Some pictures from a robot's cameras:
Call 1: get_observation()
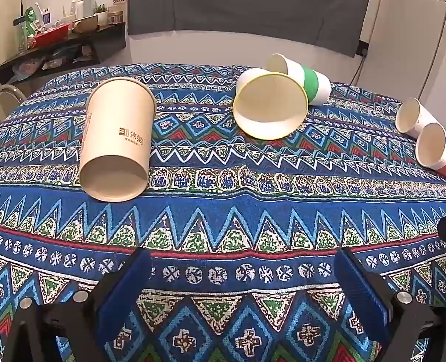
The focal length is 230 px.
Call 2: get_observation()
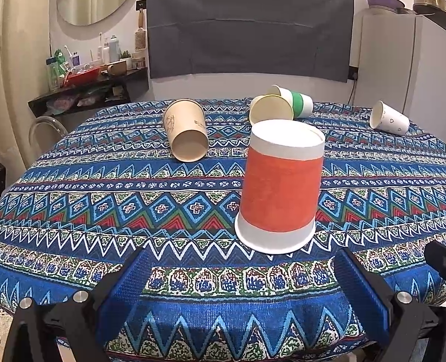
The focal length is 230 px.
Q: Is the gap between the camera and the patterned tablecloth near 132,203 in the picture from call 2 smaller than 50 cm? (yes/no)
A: Yes
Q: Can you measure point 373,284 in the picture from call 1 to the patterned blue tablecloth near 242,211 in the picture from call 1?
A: Just about 10.8 cm.
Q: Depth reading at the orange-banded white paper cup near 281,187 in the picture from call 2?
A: 14.7 cm, roughly.
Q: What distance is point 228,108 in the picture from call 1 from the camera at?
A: Maybe 27.9 cm.
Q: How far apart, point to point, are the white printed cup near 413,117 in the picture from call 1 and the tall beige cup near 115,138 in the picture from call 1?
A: Close to 43.6 cm.
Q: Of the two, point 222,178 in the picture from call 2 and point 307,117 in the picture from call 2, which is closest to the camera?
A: Point 222,178 in the picture from call 2 is closest.
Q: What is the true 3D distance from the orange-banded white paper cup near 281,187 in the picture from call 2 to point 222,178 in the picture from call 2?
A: Close to 13.2 cm.
